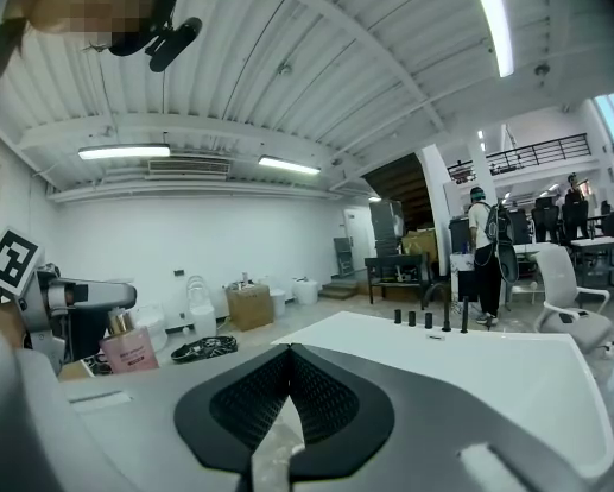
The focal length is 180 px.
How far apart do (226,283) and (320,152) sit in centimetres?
284.8

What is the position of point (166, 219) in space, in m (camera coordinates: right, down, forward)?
(-2.455, -0.511, 2.653)

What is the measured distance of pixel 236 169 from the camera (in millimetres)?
3178

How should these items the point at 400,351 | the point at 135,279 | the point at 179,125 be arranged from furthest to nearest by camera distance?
the point at 135,279 > the point at 179,125 > the point at 400,351

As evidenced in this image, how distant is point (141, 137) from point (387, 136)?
3.697 meters

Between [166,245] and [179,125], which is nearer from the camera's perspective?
[179,125]

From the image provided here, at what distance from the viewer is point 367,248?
586.3cm

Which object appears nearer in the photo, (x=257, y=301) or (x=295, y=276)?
(x=257, y=301)

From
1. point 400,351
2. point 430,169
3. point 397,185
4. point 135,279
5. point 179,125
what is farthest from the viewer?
point 397,185

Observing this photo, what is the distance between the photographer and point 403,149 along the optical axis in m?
2.745

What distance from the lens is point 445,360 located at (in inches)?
24.09

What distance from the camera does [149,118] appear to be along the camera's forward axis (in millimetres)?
1315

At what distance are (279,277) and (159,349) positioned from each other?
2.602 meters

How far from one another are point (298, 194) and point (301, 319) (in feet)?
8.718

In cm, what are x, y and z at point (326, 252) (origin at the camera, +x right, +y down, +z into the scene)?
(50.2, 16.8, 472.7)

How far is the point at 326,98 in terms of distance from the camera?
1832mm

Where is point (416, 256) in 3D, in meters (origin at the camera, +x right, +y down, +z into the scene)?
(1.654, 0.134, 2.525)

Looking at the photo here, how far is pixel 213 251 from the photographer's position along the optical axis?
10.123 feet

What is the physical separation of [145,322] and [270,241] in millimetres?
2710

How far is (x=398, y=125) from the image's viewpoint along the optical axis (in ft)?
8.093

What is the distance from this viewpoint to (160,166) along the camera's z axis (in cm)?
204.3

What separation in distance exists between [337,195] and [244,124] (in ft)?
10.123

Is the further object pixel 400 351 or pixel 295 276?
pixel 295 276
